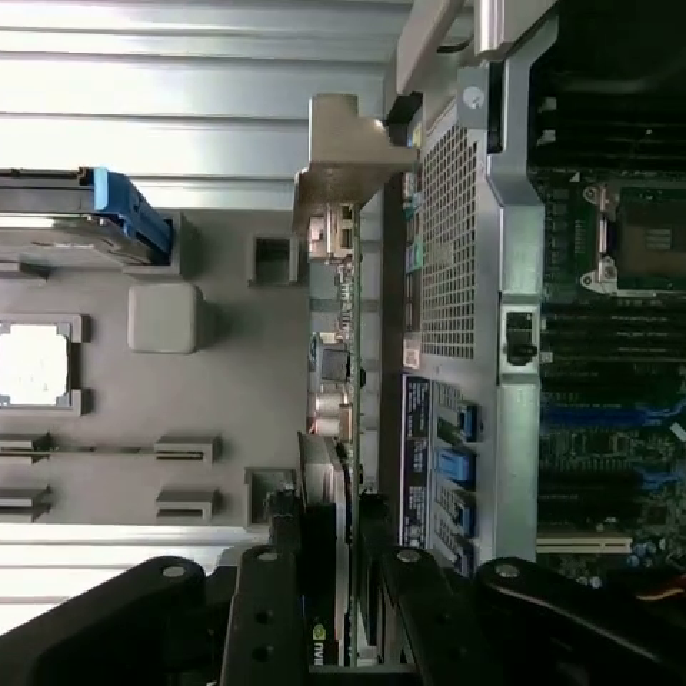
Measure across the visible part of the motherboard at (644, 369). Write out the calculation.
Actual size ≈ 25.2 cm
Edges: (643, 178), (647, 566)
Apparent size = √((647 − 643)² + (566 − 178)²) = 388 px
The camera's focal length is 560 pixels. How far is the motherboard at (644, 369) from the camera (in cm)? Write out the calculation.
Depth = focal length × actual size / apparent size = 560 × 25.2 / 388 = 36.4 cm
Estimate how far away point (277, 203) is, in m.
0.372
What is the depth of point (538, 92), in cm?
34.6
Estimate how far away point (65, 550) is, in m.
0.374
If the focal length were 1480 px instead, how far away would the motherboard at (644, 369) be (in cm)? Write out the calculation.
Depth = focal length × actual size / apparent size = 1480 × 25.2 / 388 = 96.1 cm
